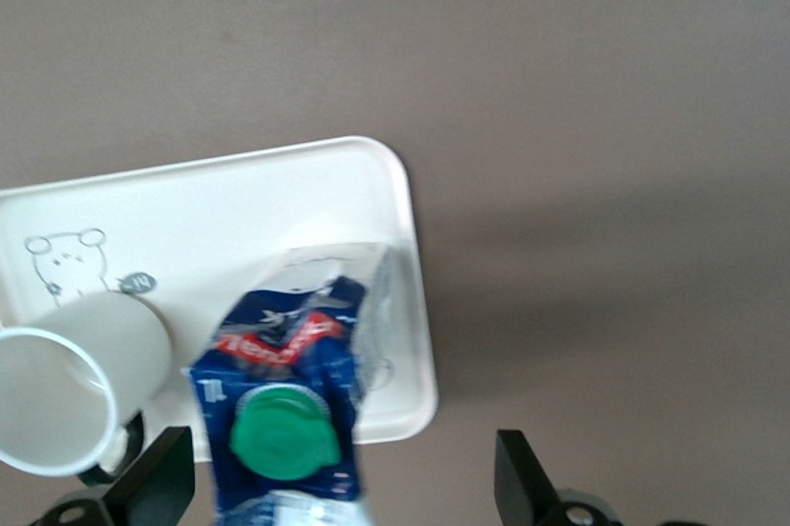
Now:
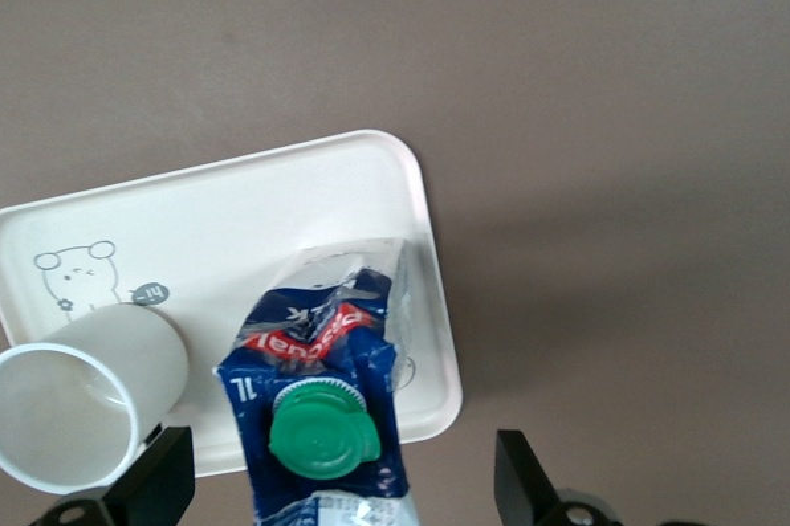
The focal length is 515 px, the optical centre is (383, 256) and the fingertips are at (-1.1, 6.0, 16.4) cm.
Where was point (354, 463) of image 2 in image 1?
[312, 466]
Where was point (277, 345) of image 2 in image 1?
[249, 348]
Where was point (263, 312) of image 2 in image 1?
[240, 313]
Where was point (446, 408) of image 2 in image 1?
[419, 411]
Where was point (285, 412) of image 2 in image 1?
[250, 415]
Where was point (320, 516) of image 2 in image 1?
[277, 513]
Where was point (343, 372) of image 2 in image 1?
[308, 380]
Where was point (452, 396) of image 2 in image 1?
[427, 399]
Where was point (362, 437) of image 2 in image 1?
[321, 442]
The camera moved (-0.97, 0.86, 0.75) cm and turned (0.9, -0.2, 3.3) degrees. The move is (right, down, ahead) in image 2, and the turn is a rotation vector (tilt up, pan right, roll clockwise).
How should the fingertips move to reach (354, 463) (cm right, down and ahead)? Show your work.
Match in image 1: (312, 466)
Lens distortion: small
With the camera's turn undone = (312, 466) rotated by (-0.9, 0.2, -3.3) degrees = (326, 479)
Parallax in x = 326 − 354 = -28 px
Pixels from centre = 326 − 383 = -57 px
Depth = (focal length × move right − pixels from centre × move ahead) / parallax = (515 × (-0.97) − (-57) × 0.75) / (-28) = (-499.55 − (-42.75)) / (-28) = -456.8 / (-28) = 16.3 cm
Right of the camera = (x − centre x) × depth / focal length = (354 − 383) × 16.3 / 515 = -0.9 cm
Down from the camera = (y − centre y) × depth / focal length = (463 − 256) × 16.3 / 515 = 6.6 cm
From the fingertips = (right, down, depth) − fingertips = (-0.9, 6.6, 16.3) − (-1.1, 6.0, 16.4) = (0.2, 0.6, -0.1) cm
Between the fingers? yes
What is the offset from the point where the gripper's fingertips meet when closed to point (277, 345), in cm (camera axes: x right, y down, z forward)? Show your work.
Match in image 1: (249, 348)
Lens distortion: small
With the camera's turn undone = (249, 348) rotated by (-0.9, 0.2, -3.3) degrees = (256, 364)
Parallax in x = 256 − 277 = -21 px
Pixels from centre = 256 − 383 = -127 px
Depth = (focal length × move right − pixels from centre × move ahead) / parallax = (515 × (-0.97) − (-127) × 0.75) / (-21) = (-499.55 − (-95.25)) / (-21) = -404.3 / (-21) = 19.3 cm
Right of the camera = (x − centre x) × depth / focal length = (277 − 383) × 19.3 / 515 = -4.0 cm
Down from the camera = (y − centre y) × depth / focal length = (345 − 256) × 19.3 / 515 = 3.3 cm
From the fingertips = (right, down, depth) − fingertips = (-4.0, 3.3, 19.3) − (-1.1, 6.0, 16.4) = (-2.9, -2.7, 2.9) cm
Between the fingers? no
